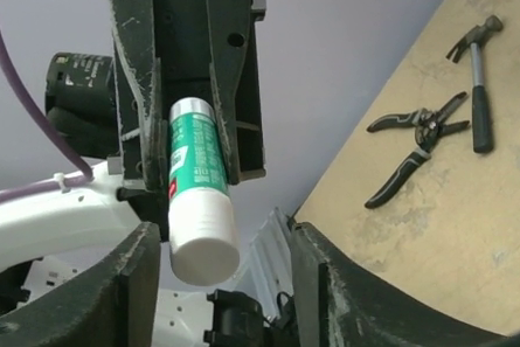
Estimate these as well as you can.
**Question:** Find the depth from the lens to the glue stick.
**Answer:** 143 millimeters.

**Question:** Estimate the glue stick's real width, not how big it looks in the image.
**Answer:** Around 18 millimeters, I'd say.

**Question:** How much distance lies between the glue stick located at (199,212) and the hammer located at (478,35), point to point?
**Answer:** I get 538 millimeters.

